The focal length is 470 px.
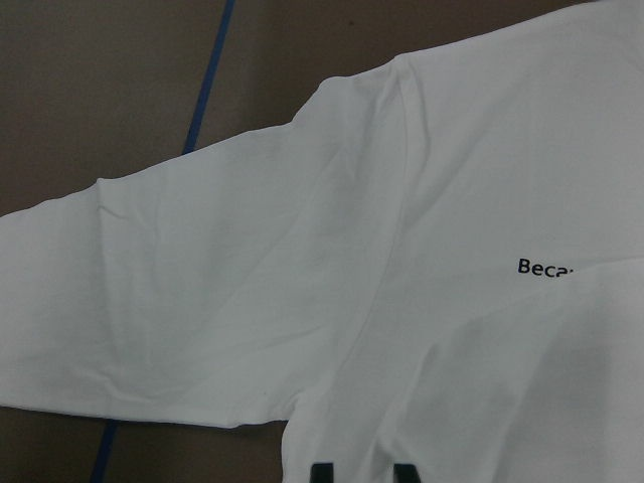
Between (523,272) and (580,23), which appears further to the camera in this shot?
(580,23)

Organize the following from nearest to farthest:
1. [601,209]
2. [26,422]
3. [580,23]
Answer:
[601,209]
[580,23]
[26,422]

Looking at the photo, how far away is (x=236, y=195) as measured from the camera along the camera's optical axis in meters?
0.347

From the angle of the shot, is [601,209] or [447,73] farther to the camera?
[447,73]

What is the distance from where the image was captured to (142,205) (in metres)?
0.371

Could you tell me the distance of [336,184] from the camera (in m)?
0.324

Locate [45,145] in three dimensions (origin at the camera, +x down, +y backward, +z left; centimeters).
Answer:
(-8.8, -43.2, 25.8)

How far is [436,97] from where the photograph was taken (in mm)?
323

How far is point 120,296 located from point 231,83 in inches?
7.57

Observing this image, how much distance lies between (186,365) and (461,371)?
0.178 metres

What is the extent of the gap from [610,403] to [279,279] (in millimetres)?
200

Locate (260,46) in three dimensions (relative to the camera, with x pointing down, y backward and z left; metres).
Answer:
(-0.162, -0.390, 0.053)

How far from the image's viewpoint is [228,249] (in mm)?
333

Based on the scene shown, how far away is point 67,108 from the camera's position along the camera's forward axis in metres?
0.440

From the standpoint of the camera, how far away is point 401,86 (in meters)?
0.334

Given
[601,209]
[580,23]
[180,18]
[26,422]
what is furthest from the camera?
[180,18]

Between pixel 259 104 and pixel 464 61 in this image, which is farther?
pixel 259 104

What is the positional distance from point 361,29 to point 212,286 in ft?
0.746

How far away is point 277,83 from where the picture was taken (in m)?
0.371

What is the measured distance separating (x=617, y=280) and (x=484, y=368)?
8.6 cm

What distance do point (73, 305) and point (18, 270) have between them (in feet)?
0.245

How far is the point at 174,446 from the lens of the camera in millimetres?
298

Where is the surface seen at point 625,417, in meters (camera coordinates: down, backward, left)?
(0.088, -0.230, -0.150)
